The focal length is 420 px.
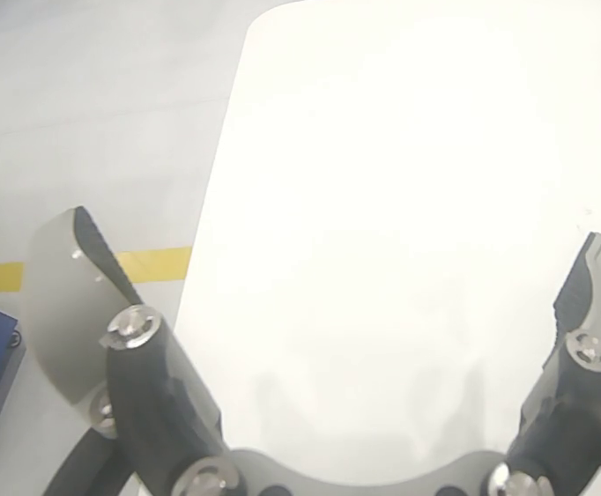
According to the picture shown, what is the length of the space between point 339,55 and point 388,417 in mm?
361

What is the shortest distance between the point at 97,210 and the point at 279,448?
136.9 centimetres

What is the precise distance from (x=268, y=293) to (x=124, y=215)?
120.8 cm

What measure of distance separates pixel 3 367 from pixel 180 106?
3.213 ft

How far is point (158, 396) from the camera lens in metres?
0.081

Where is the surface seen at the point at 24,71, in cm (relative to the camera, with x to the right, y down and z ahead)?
(-132.2, -84.2, 212.1)

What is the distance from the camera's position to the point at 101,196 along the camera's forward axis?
4.841 feet

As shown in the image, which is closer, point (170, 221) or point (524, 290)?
point (524, 290)

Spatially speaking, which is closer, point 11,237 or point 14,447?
point 14,447

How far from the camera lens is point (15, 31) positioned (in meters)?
2.425

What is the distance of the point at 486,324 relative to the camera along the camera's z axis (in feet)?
0.847

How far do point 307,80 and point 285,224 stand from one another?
0.179m

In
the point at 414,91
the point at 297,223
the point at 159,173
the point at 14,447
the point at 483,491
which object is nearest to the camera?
the point at 483,491

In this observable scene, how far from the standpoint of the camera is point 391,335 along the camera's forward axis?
0.275 meters

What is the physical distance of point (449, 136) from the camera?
0.341 m

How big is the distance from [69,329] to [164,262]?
1.198 metres

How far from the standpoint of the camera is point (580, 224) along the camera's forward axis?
0.269 m

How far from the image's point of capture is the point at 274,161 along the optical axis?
1.269ft

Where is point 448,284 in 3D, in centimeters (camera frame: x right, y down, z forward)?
(10.0, 2.5, 28.0)

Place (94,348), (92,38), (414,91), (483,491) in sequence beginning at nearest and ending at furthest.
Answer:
1. (483,491)
2. (94,348)
3. (414,91)
4. (92,38)

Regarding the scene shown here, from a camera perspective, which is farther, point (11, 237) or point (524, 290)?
point (11, 237)

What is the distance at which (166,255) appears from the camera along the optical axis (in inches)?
49.64

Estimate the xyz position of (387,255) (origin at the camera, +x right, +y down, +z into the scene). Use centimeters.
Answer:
(6.3, 0.5, 30.5)
